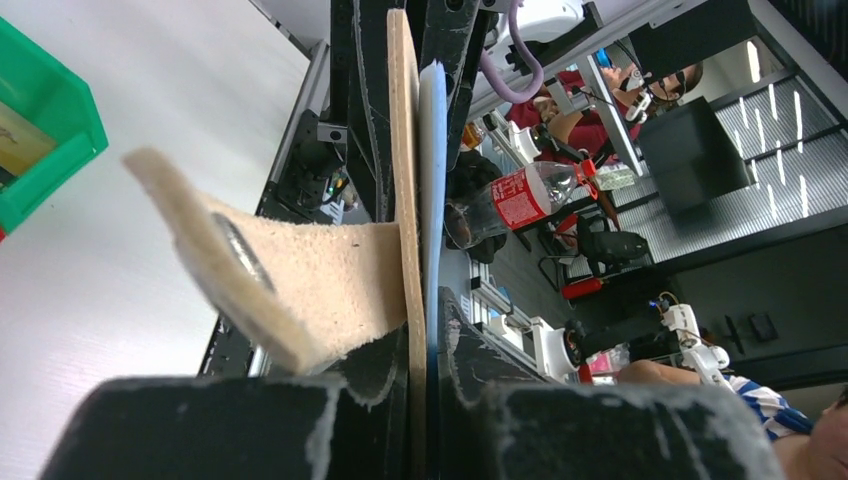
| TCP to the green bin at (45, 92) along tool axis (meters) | 0.24 |
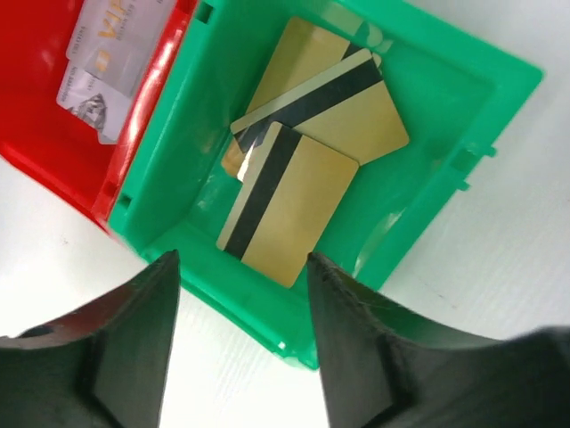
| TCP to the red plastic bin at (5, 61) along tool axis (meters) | 0.12 |
